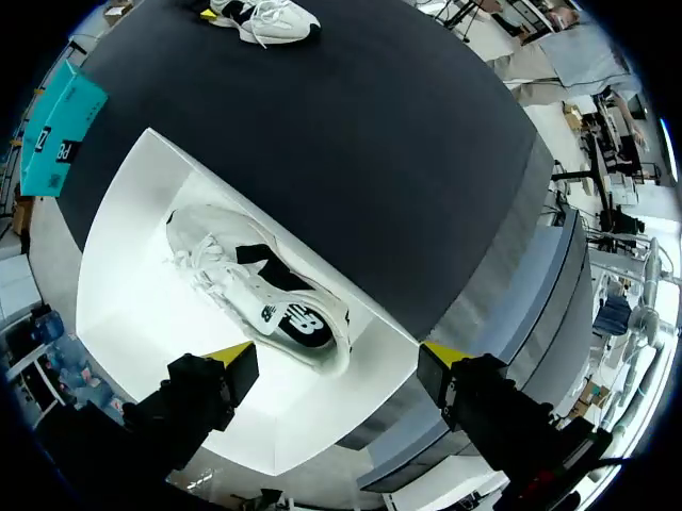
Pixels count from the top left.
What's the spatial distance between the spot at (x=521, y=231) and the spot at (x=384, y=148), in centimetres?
37.6 centimetres.

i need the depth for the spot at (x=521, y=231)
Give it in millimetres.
392 millimetres.

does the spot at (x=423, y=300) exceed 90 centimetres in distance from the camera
No.

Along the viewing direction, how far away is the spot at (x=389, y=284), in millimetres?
345 millimetres.

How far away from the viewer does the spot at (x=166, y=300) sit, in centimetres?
28.5 centimetres.

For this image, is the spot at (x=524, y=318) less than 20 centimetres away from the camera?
No.

